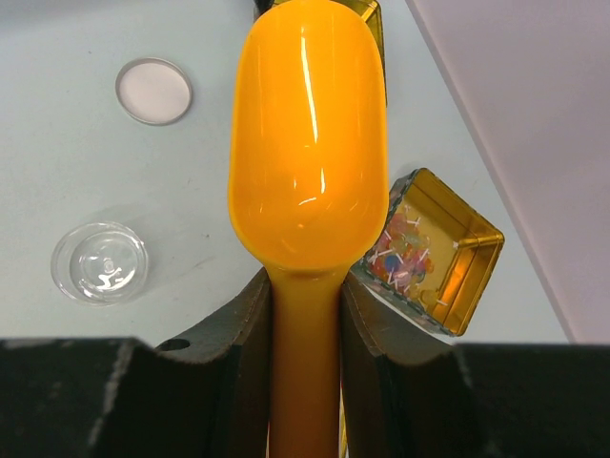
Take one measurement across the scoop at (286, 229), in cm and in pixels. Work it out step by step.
Real size ≈ 4.9 cm
Opposite edges: (234, 229), (381, 229)
Apparent size = 381 - 234 = 147 px
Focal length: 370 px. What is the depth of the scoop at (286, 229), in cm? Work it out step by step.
Distance from the camera = focal length · real size / apparent size = 370 · 4.9 / 147 = 12.3 cm
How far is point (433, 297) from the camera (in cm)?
53.2
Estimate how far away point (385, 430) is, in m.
0.06
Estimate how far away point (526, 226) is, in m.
0.63
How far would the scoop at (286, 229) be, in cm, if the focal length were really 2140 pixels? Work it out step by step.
Distance from the camera = focal length · real size / apparent size = 2140 · 4.9 / 147 = 71.3 cm
